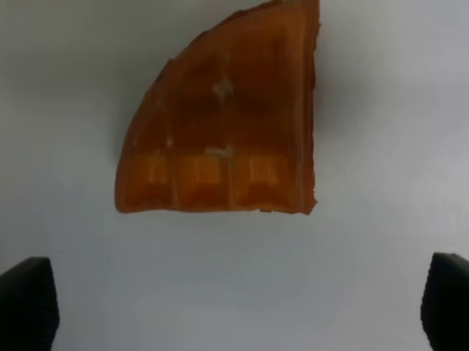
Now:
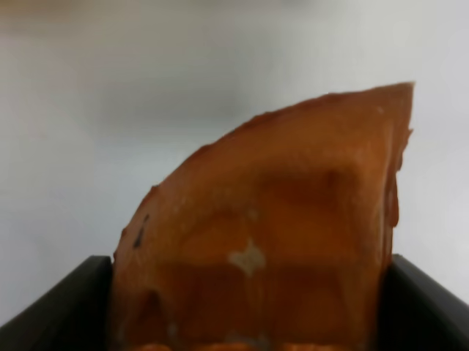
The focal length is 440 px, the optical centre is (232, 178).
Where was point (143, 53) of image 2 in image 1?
out of view
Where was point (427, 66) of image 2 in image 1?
out of view
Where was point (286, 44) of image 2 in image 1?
out of view
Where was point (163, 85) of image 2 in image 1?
out of view
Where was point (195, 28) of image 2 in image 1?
out of view
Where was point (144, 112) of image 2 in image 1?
out of view
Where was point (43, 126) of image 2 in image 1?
out of view
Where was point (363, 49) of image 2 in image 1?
out of view
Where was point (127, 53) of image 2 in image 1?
out of view
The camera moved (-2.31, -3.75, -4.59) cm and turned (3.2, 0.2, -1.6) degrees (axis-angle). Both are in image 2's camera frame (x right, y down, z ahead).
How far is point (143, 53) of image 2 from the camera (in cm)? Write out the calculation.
In image 1: out of view, so can't triangulate
Depth by eye: about 23.5 cm
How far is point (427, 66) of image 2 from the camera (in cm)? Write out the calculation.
In image 1: out of view, so can't triangulate
Depth by eye: about 21.3 cm
